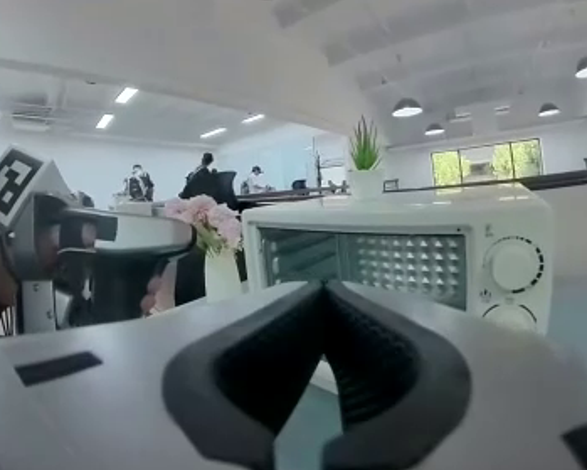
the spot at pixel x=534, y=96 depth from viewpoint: 317cm
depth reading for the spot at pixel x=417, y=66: 346cm
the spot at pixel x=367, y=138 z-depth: 37cm
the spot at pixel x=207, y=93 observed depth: 269cm
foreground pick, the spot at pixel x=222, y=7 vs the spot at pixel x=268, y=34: the spot at pixel x=222, y=7
